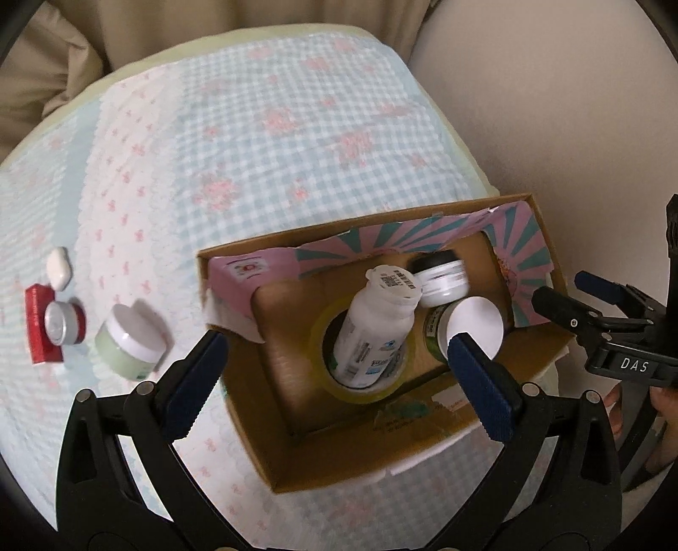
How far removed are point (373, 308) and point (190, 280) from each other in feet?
0.595

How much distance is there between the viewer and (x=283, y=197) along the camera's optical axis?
0.263 metres

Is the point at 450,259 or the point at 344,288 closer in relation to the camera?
the point at 450,259

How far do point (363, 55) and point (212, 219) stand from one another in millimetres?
379

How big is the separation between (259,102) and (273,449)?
0.382 m

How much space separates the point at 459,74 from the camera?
442 millimetres

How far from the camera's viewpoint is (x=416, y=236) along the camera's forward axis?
0.716 feet

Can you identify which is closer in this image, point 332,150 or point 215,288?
point 215,288

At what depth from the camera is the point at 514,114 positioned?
0.368m

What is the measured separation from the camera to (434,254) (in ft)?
0.763

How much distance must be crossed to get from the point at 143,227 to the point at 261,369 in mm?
202

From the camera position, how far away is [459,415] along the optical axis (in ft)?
0.521

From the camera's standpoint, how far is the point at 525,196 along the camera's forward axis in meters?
0.206

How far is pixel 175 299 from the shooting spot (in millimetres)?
221

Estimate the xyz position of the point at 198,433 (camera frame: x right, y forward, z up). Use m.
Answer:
(-0.141, 0.189, -0.170)

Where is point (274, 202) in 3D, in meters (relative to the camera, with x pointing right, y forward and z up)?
(-0.068, 0.260, 0.062)

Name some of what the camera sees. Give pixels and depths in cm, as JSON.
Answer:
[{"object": "yellow tape roll", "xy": [318, 338], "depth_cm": 19.9}, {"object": "cardboard box", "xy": [423, 449], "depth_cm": 13.6}, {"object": "checked bedspread", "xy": [276, 140], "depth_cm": 27.9}]

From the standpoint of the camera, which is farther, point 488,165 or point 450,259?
point 488,165
